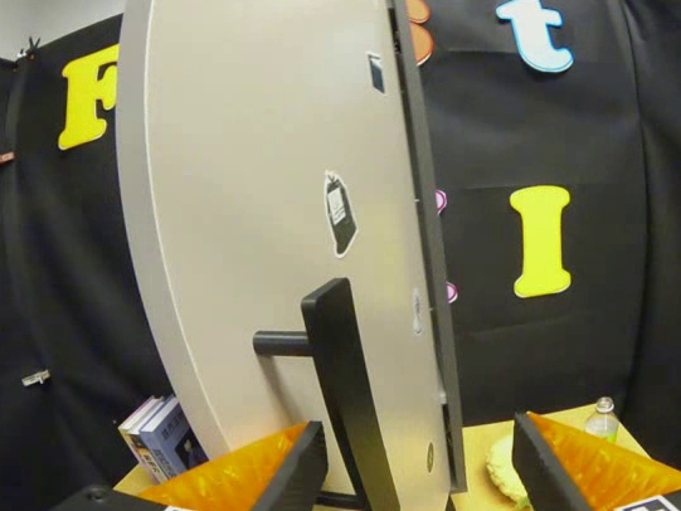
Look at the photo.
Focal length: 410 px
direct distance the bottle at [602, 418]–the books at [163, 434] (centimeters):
74.0
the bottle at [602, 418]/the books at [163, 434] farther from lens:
books
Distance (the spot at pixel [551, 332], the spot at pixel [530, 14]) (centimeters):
97.8
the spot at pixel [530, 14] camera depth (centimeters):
80.5
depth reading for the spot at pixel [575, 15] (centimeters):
78.3
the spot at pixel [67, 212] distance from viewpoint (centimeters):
86.9
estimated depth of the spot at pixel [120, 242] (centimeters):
88.0
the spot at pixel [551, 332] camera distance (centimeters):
96.6
